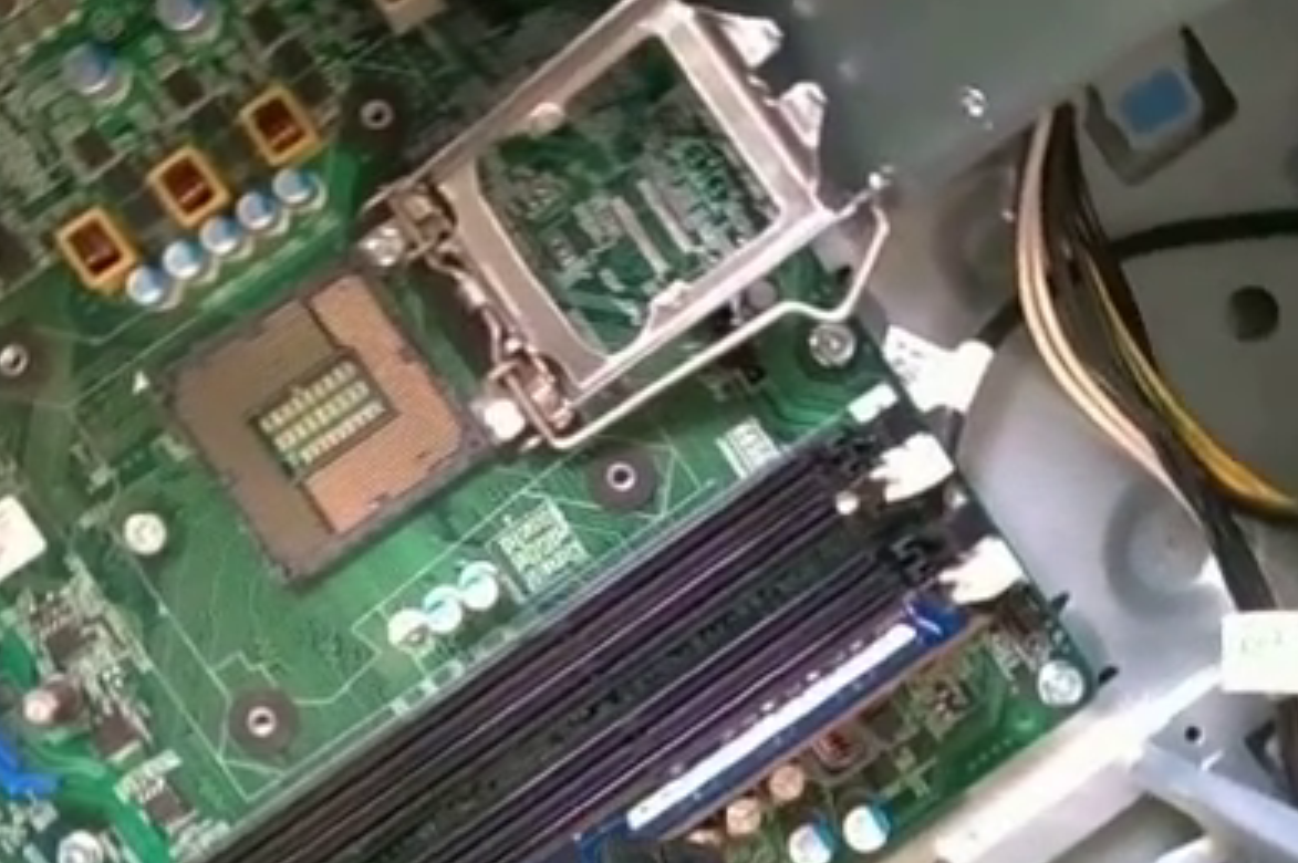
[request] What's the actual width across the processor chip at column 313, row 409? Reply in plain English.
[reply] About 0.039 meters, judging by the image.
